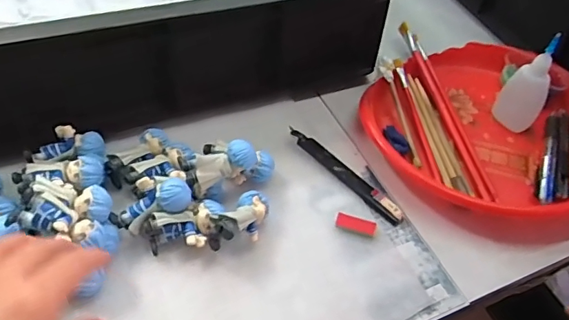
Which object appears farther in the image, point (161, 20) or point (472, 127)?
point (472, 127)

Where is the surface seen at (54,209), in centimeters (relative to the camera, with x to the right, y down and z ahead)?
(-15.8, 3.5, 34.5)

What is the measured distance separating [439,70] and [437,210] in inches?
7.29

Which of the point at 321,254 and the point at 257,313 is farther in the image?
the point at 321,254

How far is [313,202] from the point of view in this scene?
0.436 meters

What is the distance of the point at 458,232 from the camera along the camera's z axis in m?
0.430

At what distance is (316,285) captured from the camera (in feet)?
1.262

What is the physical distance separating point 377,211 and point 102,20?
27.7 centimetres

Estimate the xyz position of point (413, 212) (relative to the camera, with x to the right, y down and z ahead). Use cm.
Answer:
(11.7, 4.8, 43.8)

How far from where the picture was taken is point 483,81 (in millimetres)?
549

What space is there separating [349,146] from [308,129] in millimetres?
45

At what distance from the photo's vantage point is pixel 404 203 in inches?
17.47

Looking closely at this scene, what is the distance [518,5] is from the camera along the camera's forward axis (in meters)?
0.592

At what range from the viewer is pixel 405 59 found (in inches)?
22.07

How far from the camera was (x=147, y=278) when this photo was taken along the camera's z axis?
0.379 meters

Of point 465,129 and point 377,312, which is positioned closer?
point 377,312

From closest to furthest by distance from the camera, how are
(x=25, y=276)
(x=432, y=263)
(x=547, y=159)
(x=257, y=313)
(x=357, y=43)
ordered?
(x=25, y=276), (x=257, y=313), (x=432, y=263), (x=547, y=159), (x=357, y=43)

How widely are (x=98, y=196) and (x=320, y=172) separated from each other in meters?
0.192

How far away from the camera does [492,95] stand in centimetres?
53.3

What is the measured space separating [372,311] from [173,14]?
28.1 cm

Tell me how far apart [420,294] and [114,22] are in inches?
12.80

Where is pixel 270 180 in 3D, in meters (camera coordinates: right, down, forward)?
(-0.012, 0.019, 0.441)

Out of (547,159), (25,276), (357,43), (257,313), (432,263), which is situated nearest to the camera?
(25,276)
